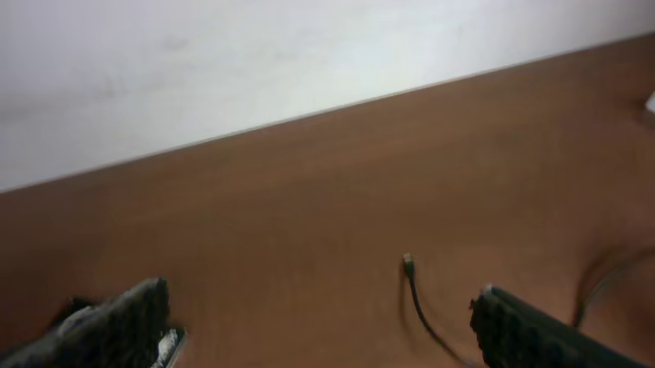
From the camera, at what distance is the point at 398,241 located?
404 mm

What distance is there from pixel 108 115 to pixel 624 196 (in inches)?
28.42

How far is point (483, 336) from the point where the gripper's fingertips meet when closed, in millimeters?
48

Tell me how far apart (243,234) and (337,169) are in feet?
0.539

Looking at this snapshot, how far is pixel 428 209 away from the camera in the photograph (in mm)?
431

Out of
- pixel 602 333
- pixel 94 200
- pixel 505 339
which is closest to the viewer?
pixel 505 339

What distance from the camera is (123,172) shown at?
1.778ft

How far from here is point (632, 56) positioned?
607 mm

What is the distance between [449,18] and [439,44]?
43mm

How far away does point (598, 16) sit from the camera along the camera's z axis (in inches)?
24.32

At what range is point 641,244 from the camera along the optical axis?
36.8 centimetres

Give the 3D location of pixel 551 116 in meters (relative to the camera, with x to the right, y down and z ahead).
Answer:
(0.355, -0.109, 0.525)

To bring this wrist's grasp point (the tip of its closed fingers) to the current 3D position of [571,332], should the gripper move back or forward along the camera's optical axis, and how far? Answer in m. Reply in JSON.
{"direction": "back", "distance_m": 0.028}

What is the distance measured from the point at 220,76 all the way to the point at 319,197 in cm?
24.4

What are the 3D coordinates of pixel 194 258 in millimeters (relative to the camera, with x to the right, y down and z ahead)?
(-168, 93, 418)

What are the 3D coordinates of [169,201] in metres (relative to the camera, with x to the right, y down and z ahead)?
(-0.234, 0.026, 0.488)

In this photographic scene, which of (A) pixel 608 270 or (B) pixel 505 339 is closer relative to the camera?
(B) pixel 505 339

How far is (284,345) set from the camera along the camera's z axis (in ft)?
1.109

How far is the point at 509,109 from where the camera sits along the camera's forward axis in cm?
54.5

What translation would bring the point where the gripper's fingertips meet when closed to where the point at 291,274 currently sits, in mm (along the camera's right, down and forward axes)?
(-43, 72, 295)

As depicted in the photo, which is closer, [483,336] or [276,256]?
[483,336]

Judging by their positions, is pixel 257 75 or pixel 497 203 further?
pixel 257 75

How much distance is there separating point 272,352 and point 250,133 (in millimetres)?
361

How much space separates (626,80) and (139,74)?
2.584 feet

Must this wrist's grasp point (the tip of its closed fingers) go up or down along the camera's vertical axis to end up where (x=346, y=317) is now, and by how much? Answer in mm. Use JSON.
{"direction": "down", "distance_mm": 107}

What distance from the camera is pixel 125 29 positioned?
429 mm

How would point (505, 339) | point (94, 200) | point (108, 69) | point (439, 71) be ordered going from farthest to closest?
point (439, 71), point (94, 200), point (108, 69), point (505, 339)
